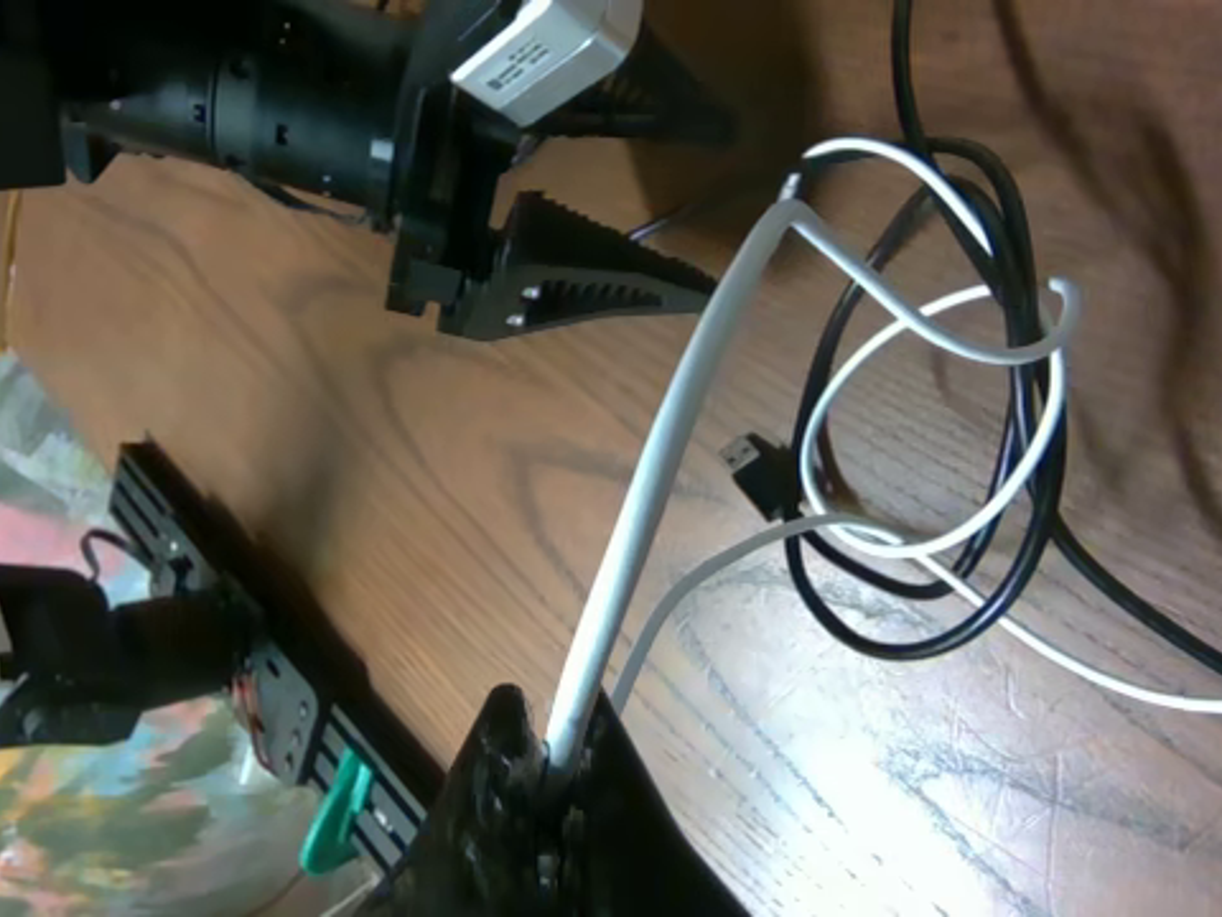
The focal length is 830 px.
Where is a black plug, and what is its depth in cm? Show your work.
Location: (762, 462)
Endpoints: (740, 438), (795, 508)
Apparent size = sqrt((795 - 740)**2 + (508 - 438)**2) = 89 px
Physical size ~ 3.1 cm
Depth = focal length * physical size / apparent size = 830 * 3.1 / 89 = 28.9 cm
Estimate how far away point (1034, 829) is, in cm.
23.8
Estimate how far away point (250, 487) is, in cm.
52.9
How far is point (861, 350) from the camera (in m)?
0.264
